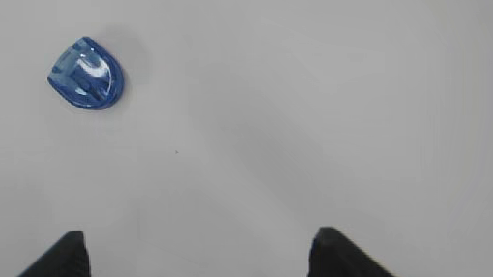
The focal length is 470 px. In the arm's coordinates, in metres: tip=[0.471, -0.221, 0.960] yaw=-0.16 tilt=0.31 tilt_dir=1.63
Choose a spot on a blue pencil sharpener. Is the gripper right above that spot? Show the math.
Blue pencil sharpener: pixel (86, 75)
Where the gripper would land: (210, 151)
Gap right in the image ≈ -0.072 m
Gap up in the image ≈ 0.046 m
Image right, in the arm's axes = (cos(yaw), sin(yaw)) = (cos(-0.16), sin(-0.16)) = (0.987, -0.159)
Image up, in the arm's axes = (-sin(yaw), cos(yaw)) = (0.159, 0.987)
Move = gap right × image right + gap up × image up = -0.072 × (0.987, -0.159) + 0.046 × (0.159, 0.987) = (-0.064, 0.057) m
Target = tip + move = (0.471, -0.221) + (-0.064, 0.057) = (0.407, -0.164) m
Distance to move = √((-0.064)² + 0.057²) = 0.086 m
Lined up (within 0.02 m)? 0.086 ≥ 0.02, so no
